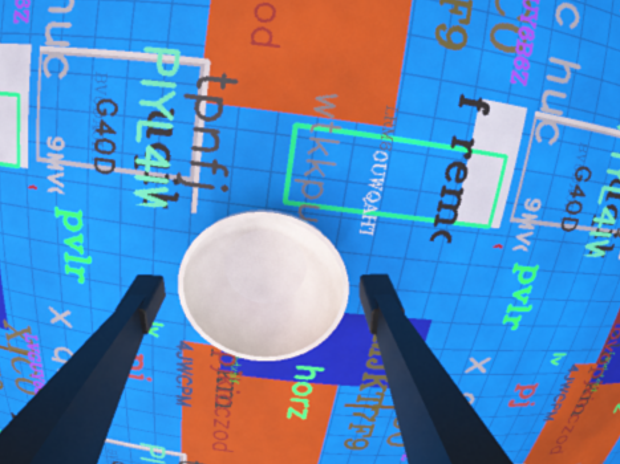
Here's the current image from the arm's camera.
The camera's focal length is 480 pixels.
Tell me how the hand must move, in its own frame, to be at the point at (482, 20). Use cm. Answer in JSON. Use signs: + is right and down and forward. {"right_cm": 13.0, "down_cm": -10.4, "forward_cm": 13.6}
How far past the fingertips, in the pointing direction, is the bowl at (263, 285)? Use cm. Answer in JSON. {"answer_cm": 13.8}
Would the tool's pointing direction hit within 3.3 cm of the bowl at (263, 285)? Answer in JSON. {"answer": false}
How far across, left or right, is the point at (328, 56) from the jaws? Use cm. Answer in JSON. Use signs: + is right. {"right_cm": 3.4}
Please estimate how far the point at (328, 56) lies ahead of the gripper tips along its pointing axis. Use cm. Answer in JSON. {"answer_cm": 13.8}
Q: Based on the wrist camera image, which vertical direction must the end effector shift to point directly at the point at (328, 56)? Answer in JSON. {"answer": "up"}
